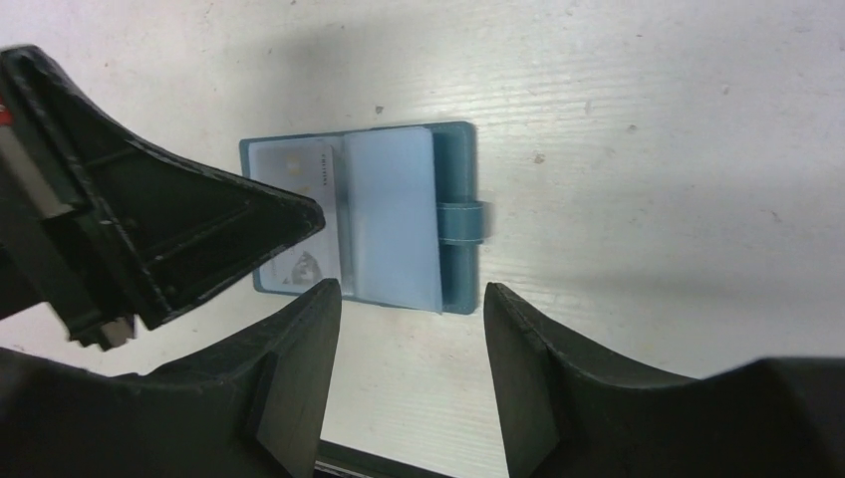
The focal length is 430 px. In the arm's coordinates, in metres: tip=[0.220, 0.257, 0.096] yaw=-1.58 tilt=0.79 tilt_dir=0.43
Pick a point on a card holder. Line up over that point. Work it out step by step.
Card holder: pixel (389, 176)
Going straight down, the gripper lands at: (477, 246)
Offset right in the picture ≈ -0.045 m
Offset up in the picture ≈ 0.036 m
Picture right, in the arm's axes = (cos(yaw), sin(yaw)) = (cos(-1.58), sin(-1.58)) = (-0.009, -1.000)
Picture up, in the arm's axes = (-sin(yaw), cos(yaw)) = (1.000, -0.009)
Move = offset right × picture right + offset up × picture up = -0.045 × (-0.009, -1.000) + 0.036 × (1.000, -0.009) = (0.036, 0.045) m
Goal = tip + move = (0.220, 0.257) + (0.036, 0.045) = (0.256, 0.302) m
Distance to move = √(0.036² + 0.045²) = 0.058 m
Lined up before moving (within 0.02 m)? 0.058 ≥ 0.02, so no
